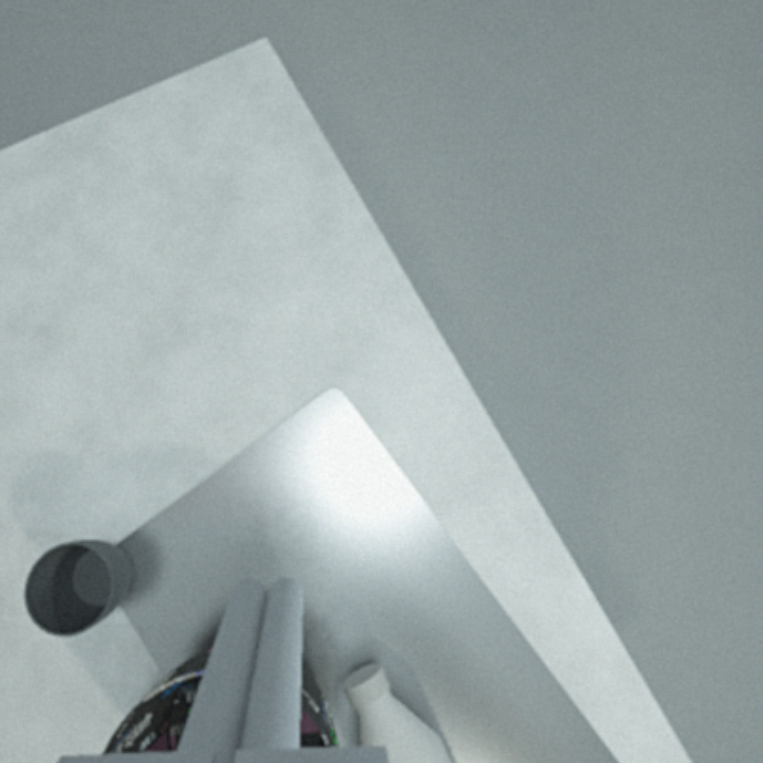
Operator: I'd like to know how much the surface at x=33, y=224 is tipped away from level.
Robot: 0°
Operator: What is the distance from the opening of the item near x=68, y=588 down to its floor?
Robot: 5 cm
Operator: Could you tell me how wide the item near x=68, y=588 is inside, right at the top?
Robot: 6 cm
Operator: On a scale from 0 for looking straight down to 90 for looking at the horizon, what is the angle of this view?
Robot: 12°
